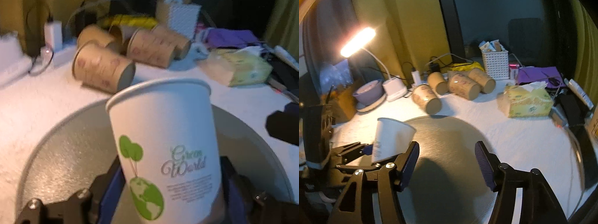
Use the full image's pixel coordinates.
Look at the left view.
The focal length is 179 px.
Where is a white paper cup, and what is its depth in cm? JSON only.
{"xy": [166, 159], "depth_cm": 8.3}
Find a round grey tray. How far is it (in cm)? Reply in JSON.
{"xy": [61, 159], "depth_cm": 16.2}
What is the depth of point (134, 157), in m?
0.088
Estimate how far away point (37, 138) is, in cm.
17.5
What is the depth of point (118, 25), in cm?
33.8
